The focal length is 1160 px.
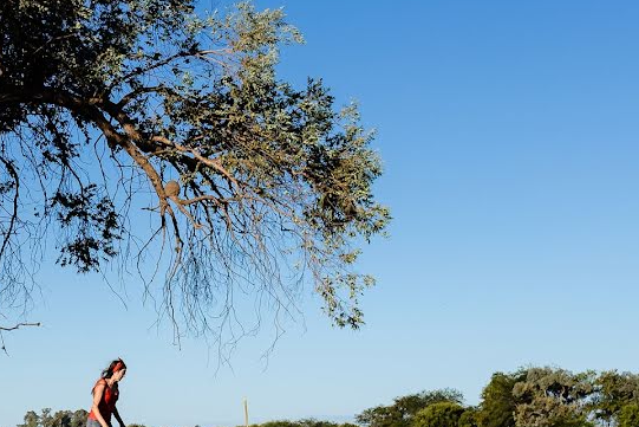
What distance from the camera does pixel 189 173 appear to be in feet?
72.3

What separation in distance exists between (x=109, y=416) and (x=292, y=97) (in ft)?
24.6

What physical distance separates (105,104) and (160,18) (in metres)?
2.23

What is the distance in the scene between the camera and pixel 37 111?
23611mm

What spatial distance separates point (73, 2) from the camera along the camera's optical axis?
2093cm

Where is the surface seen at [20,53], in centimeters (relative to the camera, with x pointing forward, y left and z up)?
(2156, 559, 298)

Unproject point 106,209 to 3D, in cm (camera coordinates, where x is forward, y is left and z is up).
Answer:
(2589, 478, 8)

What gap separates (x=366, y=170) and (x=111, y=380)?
704 centimetres

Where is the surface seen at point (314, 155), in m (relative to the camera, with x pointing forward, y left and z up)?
(22.39, 0.09, 1.12)

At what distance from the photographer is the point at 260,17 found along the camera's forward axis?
21933 millimetres

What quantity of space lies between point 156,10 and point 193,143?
291 cm

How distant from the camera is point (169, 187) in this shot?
2174 cm

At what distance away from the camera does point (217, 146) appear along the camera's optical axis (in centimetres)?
2226

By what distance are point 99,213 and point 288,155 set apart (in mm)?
6052

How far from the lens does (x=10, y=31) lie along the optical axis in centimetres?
2123

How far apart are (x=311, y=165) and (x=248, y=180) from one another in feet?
4.50

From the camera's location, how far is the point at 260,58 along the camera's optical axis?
71.5 feet

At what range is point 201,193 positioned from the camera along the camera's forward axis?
22.2 metres
